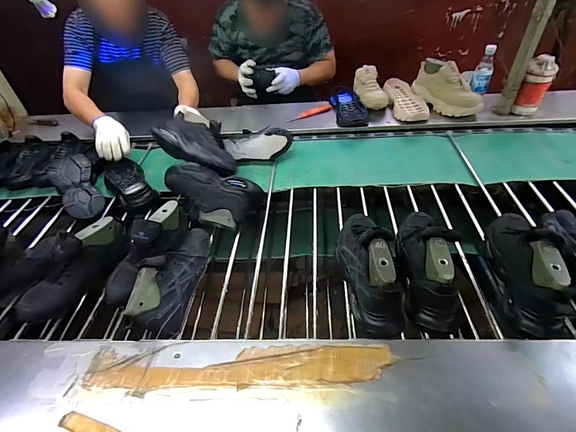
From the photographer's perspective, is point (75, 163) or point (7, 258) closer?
point (7, 258)

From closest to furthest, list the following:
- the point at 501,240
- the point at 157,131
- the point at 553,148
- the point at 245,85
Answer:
the point at 501,240, the point at 157,131, the point at 553,148, the point at 245,85

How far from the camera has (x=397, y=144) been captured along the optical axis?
48.24 inches

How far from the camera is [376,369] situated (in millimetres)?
564

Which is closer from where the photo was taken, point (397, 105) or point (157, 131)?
point (157, 131)

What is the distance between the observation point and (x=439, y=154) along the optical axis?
1.16 m

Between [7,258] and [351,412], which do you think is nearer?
[351,412]

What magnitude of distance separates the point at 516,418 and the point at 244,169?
0.96 m

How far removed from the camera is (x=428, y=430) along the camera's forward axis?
1.628ft

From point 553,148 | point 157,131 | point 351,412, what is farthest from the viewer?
point 553,148

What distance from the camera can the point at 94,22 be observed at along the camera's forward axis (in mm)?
1320

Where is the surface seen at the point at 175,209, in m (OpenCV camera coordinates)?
(-0.289, -0.017, 0.850)

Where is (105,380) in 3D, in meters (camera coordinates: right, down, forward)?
(-0.330, 0.298, 0.597)

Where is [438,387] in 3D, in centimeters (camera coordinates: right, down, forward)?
(25.2, 28.7, 54.0)

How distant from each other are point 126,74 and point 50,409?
139.3 centimetres

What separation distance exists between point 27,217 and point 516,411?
1.38m

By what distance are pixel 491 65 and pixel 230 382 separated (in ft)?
4.71

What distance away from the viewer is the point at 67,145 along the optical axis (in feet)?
4.50

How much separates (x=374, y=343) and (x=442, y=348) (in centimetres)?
12.1

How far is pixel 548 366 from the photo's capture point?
1.862ft

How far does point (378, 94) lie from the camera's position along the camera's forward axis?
1.32m

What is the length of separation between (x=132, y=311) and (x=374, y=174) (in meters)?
0.79

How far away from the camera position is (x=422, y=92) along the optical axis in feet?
4.50
